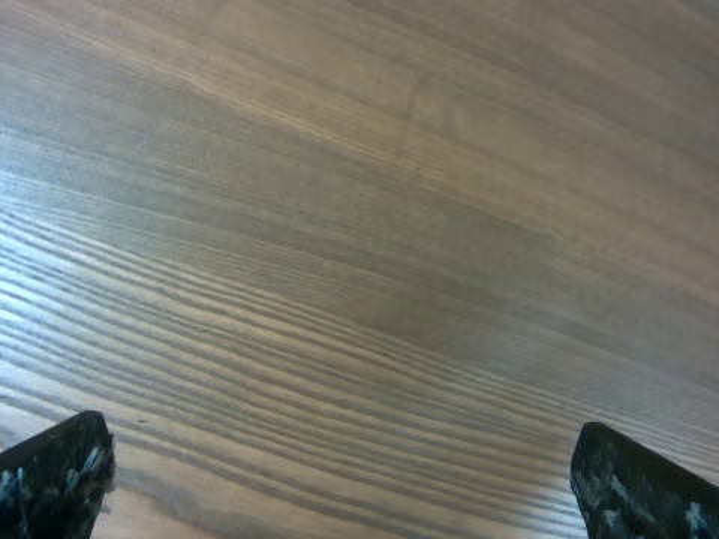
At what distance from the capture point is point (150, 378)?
0.27 meters

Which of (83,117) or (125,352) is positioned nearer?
(125,352)

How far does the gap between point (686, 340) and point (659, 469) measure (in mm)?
426

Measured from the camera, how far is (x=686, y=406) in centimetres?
40.4

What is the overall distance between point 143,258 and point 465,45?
32.9 cm

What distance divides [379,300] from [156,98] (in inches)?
7.94

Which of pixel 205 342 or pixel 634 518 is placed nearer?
pixel 634 518

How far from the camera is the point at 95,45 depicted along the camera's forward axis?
1.033ft

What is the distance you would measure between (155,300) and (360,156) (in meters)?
0.18

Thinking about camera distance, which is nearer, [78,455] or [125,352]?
[78,455]

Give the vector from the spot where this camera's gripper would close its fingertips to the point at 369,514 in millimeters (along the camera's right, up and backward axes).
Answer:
(9, -114, -196)

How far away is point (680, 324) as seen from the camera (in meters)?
0.43

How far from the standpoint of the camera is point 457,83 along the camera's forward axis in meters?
0.42

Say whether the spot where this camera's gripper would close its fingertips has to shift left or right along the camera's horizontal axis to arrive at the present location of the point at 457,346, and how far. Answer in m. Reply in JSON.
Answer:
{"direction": "right", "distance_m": 0.072}

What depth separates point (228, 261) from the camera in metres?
0.30

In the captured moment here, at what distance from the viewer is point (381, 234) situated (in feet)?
1.14

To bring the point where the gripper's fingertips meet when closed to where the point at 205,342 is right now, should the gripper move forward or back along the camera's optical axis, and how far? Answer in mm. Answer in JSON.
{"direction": "forward", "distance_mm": 192}

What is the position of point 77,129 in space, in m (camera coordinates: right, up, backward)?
(-0.175, 0.087, -0.295)

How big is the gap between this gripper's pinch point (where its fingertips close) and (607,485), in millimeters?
47

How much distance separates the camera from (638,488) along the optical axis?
0.248 feet

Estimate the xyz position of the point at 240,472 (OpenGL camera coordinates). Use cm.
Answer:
(-6.8, -11.5, -27.4)

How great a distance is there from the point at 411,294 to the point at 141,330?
0.577ft

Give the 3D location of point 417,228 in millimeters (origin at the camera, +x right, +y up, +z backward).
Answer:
(42, 30, -361)

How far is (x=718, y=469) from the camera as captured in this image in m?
0.40

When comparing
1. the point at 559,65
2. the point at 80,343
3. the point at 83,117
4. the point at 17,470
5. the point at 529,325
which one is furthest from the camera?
the point at 559,65

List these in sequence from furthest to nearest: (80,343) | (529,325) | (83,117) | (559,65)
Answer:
1. (559,65)
2. (529,325)
3. (83,117)
4. (80,343)
